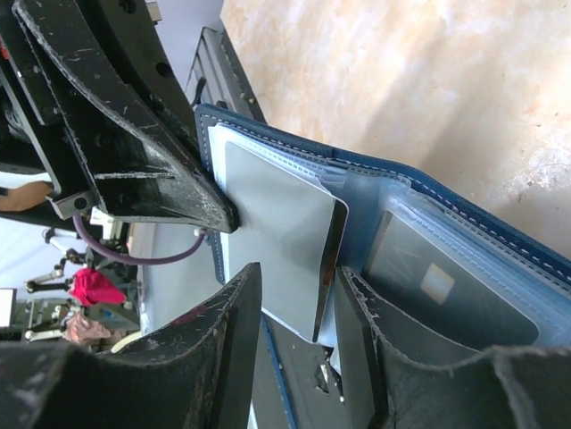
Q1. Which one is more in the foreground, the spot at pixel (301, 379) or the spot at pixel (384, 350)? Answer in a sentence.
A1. Of the spot at pixel (301, 379) and the spot at pixel (384, 350), the shallower in depth is the spot at pixel (384, 350).

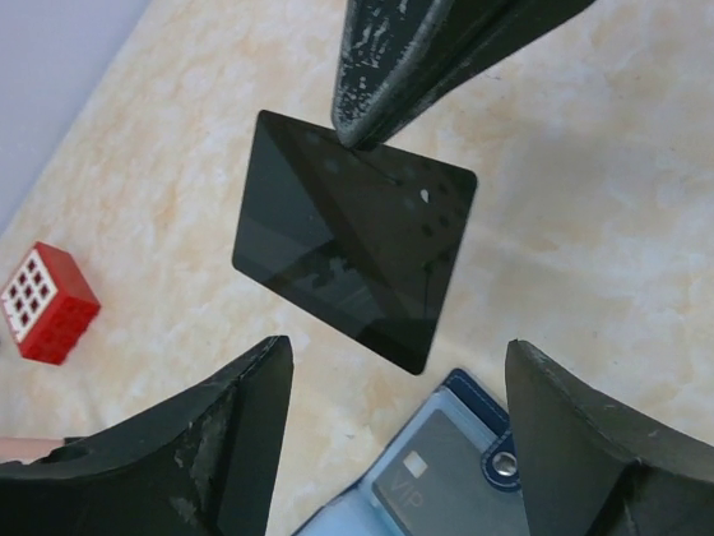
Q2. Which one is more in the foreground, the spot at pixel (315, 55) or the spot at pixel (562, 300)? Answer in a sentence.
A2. Of the spot at pixel (315, 55) and the spot at pixel (562, 300), the shallower in depth is the spot at pixel (562, 300).

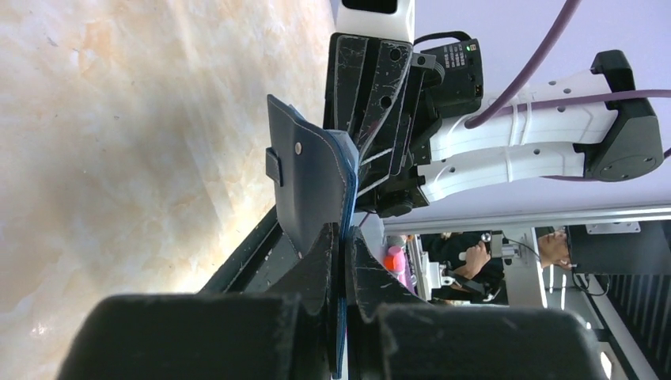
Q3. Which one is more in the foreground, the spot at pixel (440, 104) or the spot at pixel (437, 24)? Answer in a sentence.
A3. Of the spot at pixel (440, 104) and the spot at pixel (437, 24), the shallower in depth is the spot at pixel (440, 104).

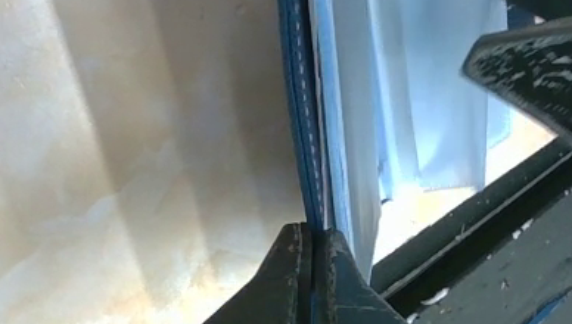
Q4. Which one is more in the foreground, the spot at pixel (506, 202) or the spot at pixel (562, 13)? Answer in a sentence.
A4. Of the spot at pixel (506, 202) and the spot at pixel (562, 13), the shallower in depth is the spot at pixel (562, 13).

